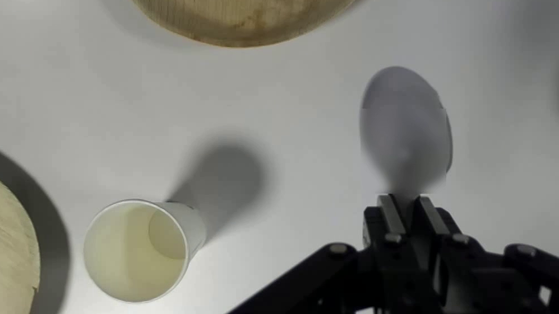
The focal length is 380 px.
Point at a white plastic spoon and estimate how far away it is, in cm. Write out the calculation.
Location: (403, 129)
Opposite edges: (366, 152), (444, 108)
Size in pixels = sqrt((444 - 366)^2 + (152 - 108)^2) = 90 px
Actual size ≈ 4.0 cm
Depth = focal length * actual size / size in pixels = 380 * 4.0 / 90 = 16.9 cm
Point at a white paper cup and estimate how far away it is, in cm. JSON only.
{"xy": [135, 252], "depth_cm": 33.5}
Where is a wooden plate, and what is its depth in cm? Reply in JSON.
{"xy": [245, 10], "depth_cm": 36.2}
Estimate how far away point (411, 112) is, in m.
0.167
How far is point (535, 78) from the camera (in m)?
0.380
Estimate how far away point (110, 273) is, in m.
0.297
